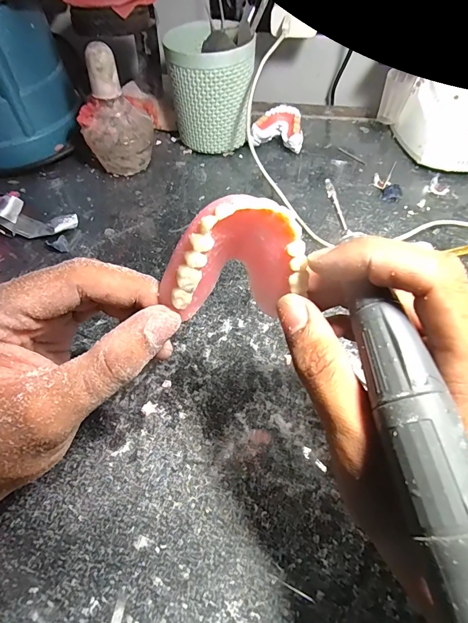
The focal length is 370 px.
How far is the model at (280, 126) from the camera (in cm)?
44.6
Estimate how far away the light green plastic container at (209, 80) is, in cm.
41.1
